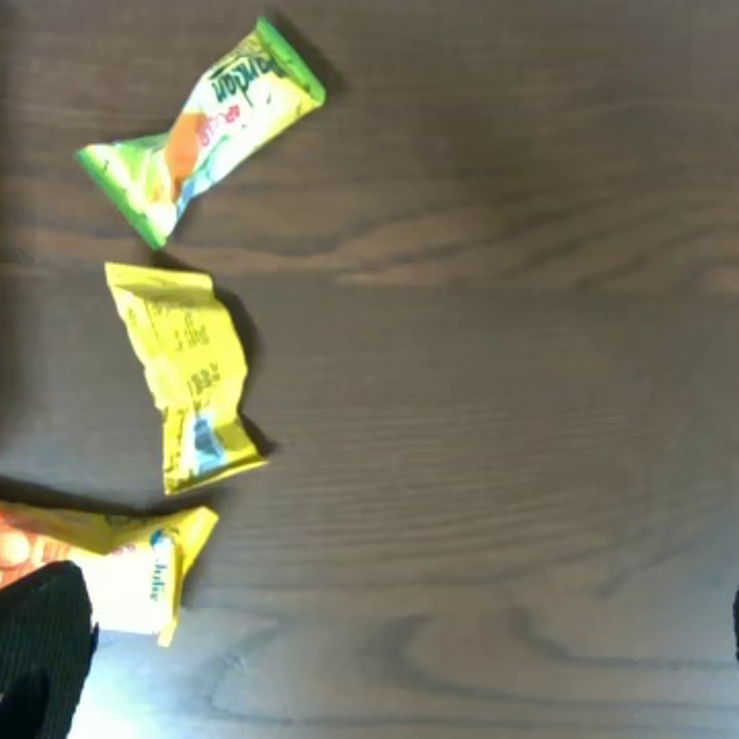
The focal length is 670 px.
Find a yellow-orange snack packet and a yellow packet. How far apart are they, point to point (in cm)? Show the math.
Yellow-orange snack packet: at (1, 536), depth: about 28.9 cm
Yellow packet: at (173, 310), depth: about 31.5 cm
Offset in the image plane: about 12.1 cm
Depth offset = 31.5 - 28.9 = 2.6 cm
Distance = sqrt(offset in the image plane^2 + depth offset^2) = sqrt(12.1^2 + 2.6^2) = 12.4 cm
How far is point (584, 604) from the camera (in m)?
0.38
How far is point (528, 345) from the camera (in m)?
0.38
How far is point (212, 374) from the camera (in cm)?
31.7
